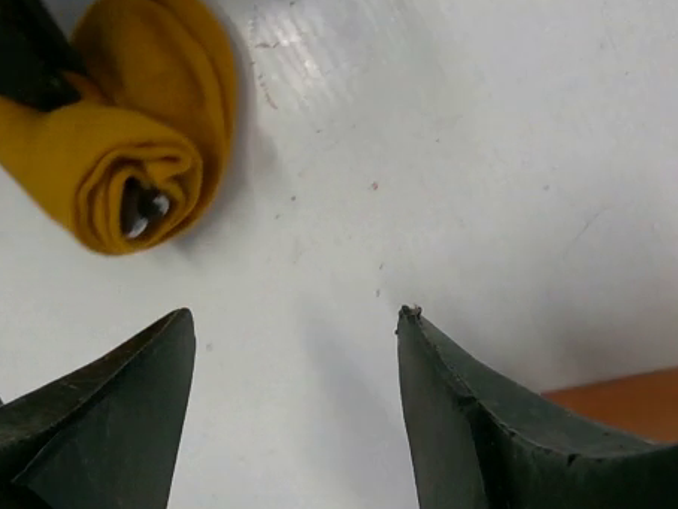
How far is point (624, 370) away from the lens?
20.1 cm

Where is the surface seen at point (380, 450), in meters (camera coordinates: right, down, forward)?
(0.016, 0.079, 0.239)

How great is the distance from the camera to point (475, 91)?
0.190m

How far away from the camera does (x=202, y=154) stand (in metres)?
0.210

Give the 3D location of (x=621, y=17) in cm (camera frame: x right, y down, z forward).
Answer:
(8.2, -6.9, 17.3)

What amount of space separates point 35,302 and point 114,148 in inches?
5.19

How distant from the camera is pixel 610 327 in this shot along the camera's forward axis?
198 mm

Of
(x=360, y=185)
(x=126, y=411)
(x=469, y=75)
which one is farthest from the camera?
(x=360, y=185)

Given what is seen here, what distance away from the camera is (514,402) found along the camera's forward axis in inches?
3.48

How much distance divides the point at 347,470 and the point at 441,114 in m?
0.150

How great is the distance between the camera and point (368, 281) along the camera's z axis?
0.722 ft

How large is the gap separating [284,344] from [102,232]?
8.5cm

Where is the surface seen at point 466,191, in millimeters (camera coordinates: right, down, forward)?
(43, -21, 200)

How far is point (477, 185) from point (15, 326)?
232mm

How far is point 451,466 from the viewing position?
90 millimetres

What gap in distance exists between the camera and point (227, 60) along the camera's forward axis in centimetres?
20.6

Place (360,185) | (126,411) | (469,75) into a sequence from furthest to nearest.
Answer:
1. (360,185)
2. (469,75)
3. (126,411)

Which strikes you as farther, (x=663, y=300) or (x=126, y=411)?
(x=663, y=300)

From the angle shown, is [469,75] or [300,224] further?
[300,224]

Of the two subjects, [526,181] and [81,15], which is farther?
[81,15]

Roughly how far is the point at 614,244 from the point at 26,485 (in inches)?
7.05

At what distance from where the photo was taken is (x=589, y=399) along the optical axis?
0.655ft

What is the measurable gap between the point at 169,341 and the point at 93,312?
0.161 m
